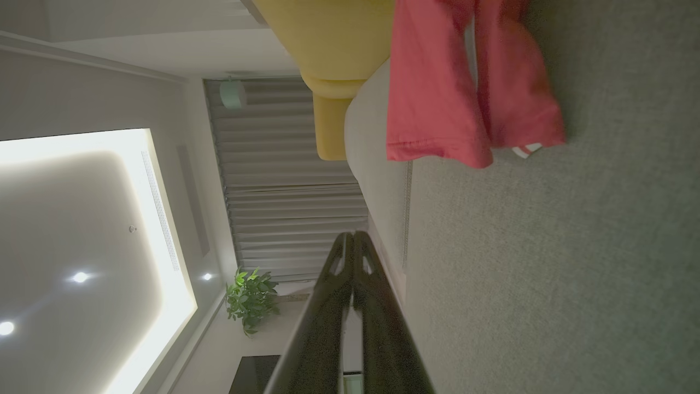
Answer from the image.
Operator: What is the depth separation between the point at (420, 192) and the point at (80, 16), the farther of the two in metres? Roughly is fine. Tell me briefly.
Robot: It's 1.12 metres deeper.
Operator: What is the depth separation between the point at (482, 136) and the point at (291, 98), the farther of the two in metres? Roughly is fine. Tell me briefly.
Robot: It's 3.31 metres deeper.
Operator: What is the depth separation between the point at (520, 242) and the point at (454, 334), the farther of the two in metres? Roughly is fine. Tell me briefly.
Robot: It's 0.09 metres deeper.
